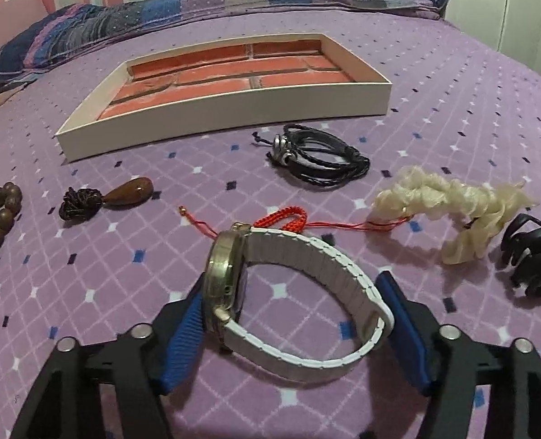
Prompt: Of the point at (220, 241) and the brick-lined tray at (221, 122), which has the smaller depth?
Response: point at (220, 241)

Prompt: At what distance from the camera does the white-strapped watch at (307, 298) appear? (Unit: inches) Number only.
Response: 4.9

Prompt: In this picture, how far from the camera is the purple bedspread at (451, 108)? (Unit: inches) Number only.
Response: 9.8

